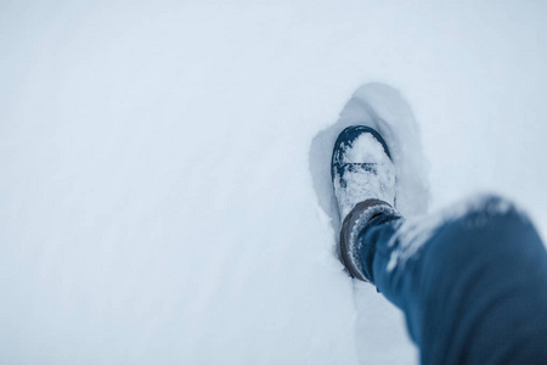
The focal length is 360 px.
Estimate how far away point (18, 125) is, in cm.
63.1
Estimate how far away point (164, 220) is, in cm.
61.1
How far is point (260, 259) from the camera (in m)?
0.609
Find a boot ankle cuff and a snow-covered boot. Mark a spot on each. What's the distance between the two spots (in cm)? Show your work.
Boot ankle cuff: at (354, 231), depth: about 53.4 cm
Snow-covered boot: at (361, 189), depth: about 67.0 cm
Offset across the image: about 7.4 cm
Depth offset = 67.0 - 53.4 = 13.6 cm
Total distance = sqrt(offset across the image^2 + depth offset^2) = sqrt(7.4^2 + 13.6^2) = 15.5 cm
